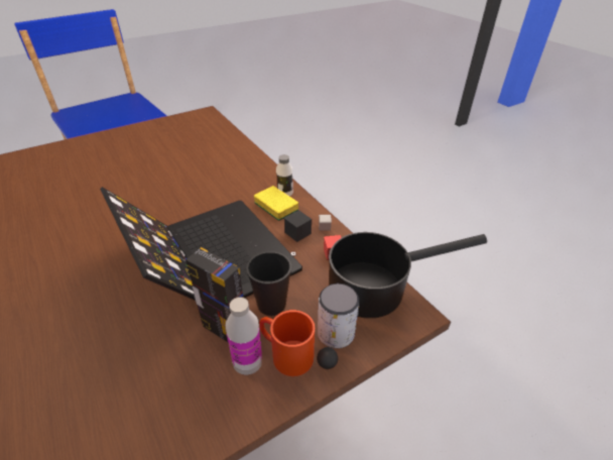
the pot @ (381, 267)–the cup @ (267, 272) distance (metres) ... 0.276
distance from camera to the can @ (337, 315) (metres) ... 0.723
pixel (515, 298) camera distance (metres) ... 1.688
the cup @ (267, 272) depth value (metres) ... 0.860
the pot @ (381, 267) depth value (metres) ... 0.956
measured distance pixel (479, 344) to the can @ (337, 315) (metres) ... 1.022
the bottle @ (243, 337) or pixel (253, 280) farther away ... pixel (253, 280)
